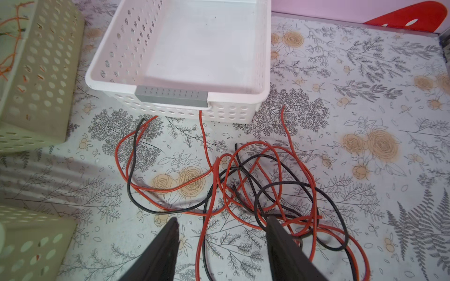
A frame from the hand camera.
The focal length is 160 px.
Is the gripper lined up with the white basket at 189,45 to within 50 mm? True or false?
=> false
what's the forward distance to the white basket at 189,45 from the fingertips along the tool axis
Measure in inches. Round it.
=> 11 in forward.
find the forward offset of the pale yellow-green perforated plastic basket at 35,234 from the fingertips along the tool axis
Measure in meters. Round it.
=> 0.04 m more.
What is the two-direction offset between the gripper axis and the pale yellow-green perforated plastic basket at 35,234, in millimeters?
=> It's 183 mm left and 63 mm down.
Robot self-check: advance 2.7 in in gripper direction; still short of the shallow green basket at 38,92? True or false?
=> true
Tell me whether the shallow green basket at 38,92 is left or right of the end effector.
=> left
